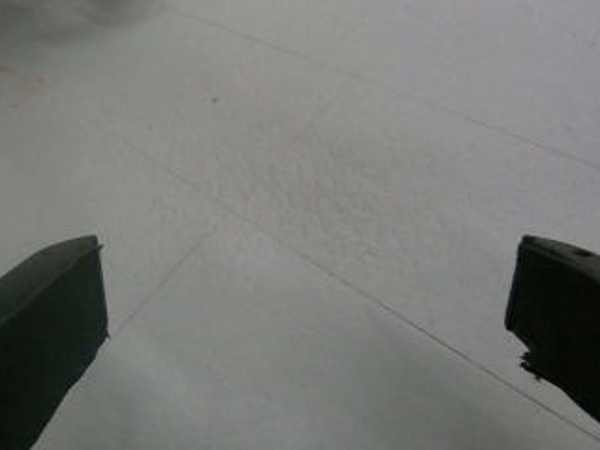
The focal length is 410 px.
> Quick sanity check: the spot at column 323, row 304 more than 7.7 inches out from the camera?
no
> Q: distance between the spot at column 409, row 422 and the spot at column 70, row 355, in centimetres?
That's roughly 9.9 centimetres.
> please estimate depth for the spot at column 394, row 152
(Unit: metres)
I'd say 0.179 metres.
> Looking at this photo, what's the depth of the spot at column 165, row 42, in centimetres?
Approximately 23.2 centimetres.
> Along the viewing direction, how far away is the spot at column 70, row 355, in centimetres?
The spot at column 70, row 355 sits about 7.2 centimetres away.
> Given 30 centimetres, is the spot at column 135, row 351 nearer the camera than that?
yes
